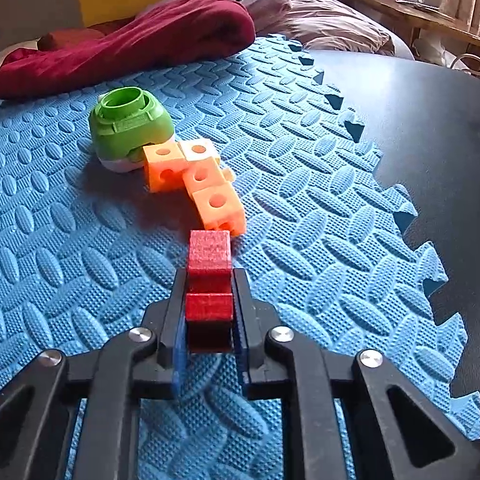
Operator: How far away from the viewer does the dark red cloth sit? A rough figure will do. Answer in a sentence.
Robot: The dark red cloth sits 27 centimetres from the camera.
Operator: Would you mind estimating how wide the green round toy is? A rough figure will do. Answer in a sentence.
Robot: The width of the green round toy is 5 centimetres.
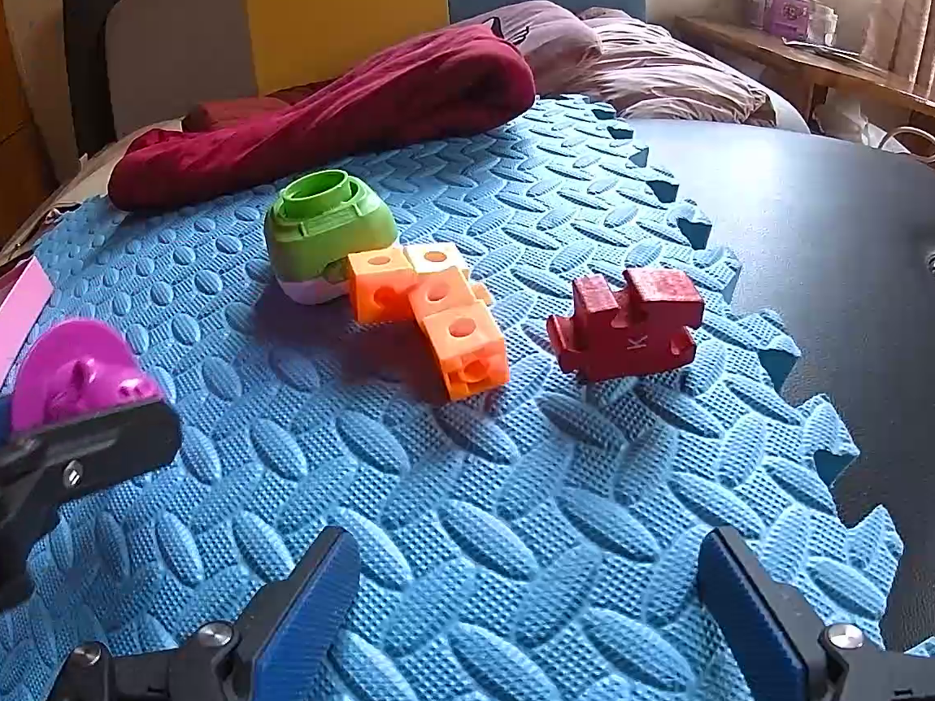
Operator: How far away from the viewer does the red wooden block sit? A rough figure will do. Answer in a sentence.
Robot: The red wooden block sits 14 centimetres from the camera.
